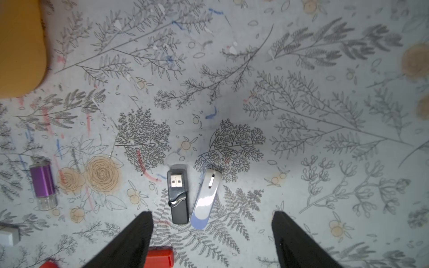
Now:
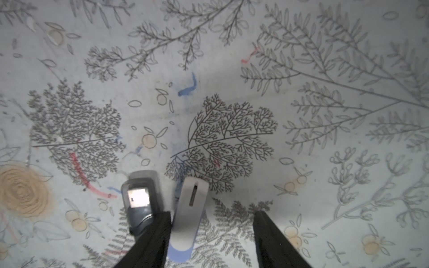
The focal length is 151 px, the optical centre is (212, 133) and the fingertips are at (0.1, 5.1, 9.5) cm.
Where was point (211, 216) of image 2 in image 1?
[222, 198]
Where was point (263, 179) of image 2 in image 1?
[257, 174]
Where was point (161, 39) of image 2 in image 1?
[198, 87]
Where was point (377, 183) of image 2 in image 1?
[335, 181]
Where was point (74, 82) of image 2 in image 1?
[146, 109]
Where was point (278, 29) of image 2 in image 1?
[265, 83]
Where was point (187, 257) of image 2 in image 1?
[204, 226]
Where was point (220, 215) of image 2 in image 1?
[228, 198]
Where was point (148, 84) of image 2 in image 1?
[188, 111]
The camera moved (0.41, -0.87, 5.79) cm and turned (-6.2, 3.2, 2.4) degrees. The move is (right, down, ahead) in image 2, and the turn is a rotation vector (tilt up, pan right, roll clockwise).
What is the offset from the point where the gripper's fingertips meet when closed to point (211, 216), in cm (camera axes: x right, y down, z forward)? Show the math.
Same point in image 1: (222, 198)
Lens distortion: small
Without the rotation = (222, 198) rotated by (6.2, -3.2, -2.4) degrees = (216, 179)
Disparity in y = 179 - 216 = -37 px
Pixels from centre = 179 - 133 = 46 px
Depth = (focal length * move down - pixels from centre * move ahead) / disparity = (151 * (-0.87) - 46 * 5.79) / (-37) = (-131.37 - 266.34) / (-37) = -397.71 / (-37) = 10.7 cm
Right of the camera: about -0.1 cm
Down from the camera: about 5.5 cm
Offset = (right, down, depth) - fingertips = (-0.1, 5.5, 10.7) - (0.1, 5.1, 9.5) = (-0.2, 0.4, 1.2) cm
Between the fingers? maybe
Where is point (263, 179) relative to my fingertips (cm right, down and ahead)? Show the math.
Same point in image 1: (257, 174)
Lens distortion: small, but non-square pixels can throw off triangulation
Depth by eye: about 9.9 cm
Right of the camera: about 3.4 cm
Down from the camera: about 2.8 cm
Offset = (right, down, depth) - fingertips = (3.4, 2.8, 9.9) - (0.1, 5.1, 9.5) = (3.3, -2.3, 0.4) cm
Between the fingers? no
